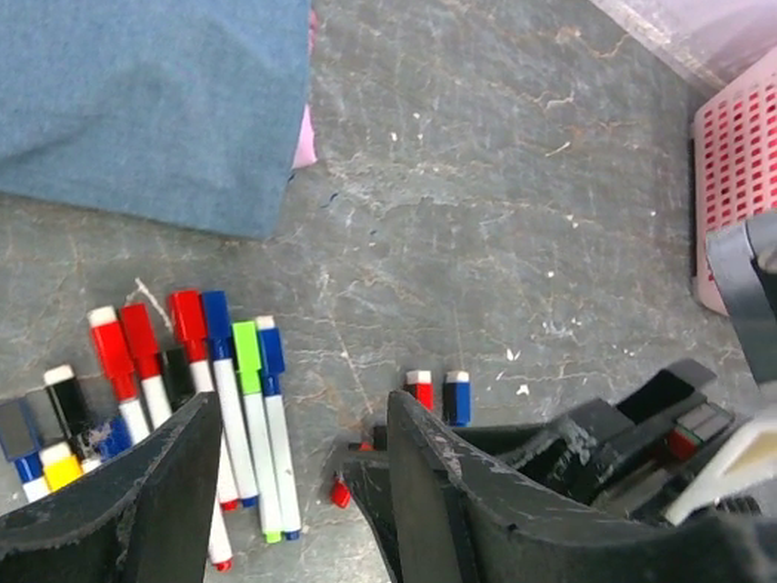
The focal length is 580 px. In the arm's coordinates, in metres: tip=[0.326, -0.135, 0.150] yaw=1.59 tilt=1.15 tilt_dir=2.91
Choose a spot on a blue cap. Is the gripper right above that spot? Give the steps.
Blue cap: pixel (215, 298)
Where the gripper would land: (161, 428)
Error right in the picture: about 0.019 m
Error up in the picture: about 0.060 m
Picture right, in the arm's axes = (cos(yaw), sin(yaw)) = (cos(1.59), sin(1.59)) = (-0.019, 1.000)
Picture up, in the arm's axes = (-sin(yaw), cos(yaw)) = (-1.000, -0.019)
Move = error right * picture right + error up * picture up = 0.019 * (-0.019, 1.000) + 0.060 * (-1.000, -0.019) = (-0.060, 0.018) m
Target = tip + move = (0.326, -0.135) + (-0.060, 0.018) = (0.266, -0.117) m
Length of the move = sqrt((-0.060)^2 + 0.018^2) = 0.063 m
Lined up (within 0.02 m)? 0.063 >= 0.02, so no
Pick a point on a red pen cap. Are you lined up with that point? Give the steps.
Red pen cap: pixel (103, 321)
Where the gripper would land: (161, 428)
Error right in the picture: about -0.031 m
Error up in the picture: about 0.045 m
Picture right, in the arm's axes = (cos(yaw), sin(yaw)) = (cos(1.59), sin(1.59)) = (-0.019, 1.000)
Picture up, in the arm's axes = (-sin(yaw), cos(yaw)) = (-1.000, -0.019)
Move = error right * picture right + error up * picture up = -0.031 * (-0.019, 1.000) + 0.045 * (-1.000, -0.019) = (-0.044, -0.032) m
Target = tip + move = (0.326, -0.135) + (-0.044, -0.032) = (0.282, -0.167) m
Length of the move = sqrt((-0.044)^2 + (-0.032)^2) = 0.054 m
Lined up (within 0.02 m)? 0.054 >= 0.02, so no
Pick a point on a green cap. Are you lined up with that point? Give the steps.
Green cap: pixel (245, 331)
Where the gripper would land: (161, 428)
Error right in the picture: about 0.035 m
Error up in the picture: about 0.045 m
Picture right, in the arm's axes = (cos(yaw), sin(yaw)) = (cos(1.59), sin(1.59)) = (-0.019, 1.000)
Picture up, in the arm's axes = (-sin(yaw), cos(yaw)) = (-1.000, -0.019)
Move = error right * picture right + error up * picture up = 0.035 * (-0.019, 1.000) + 0.045 * (-1.000, -0.019) = (-0.046, 0.034) m
Target = tip + move = (0.326, -0.135) + (-0.046, 0.034) = (0.280, -0.101) m
Length of the move = sqrt((-0.046)^2 + 0.034^2) = 0.057 m
Lined up (within 0.02 m)? 0.057 >= 0.02, so no
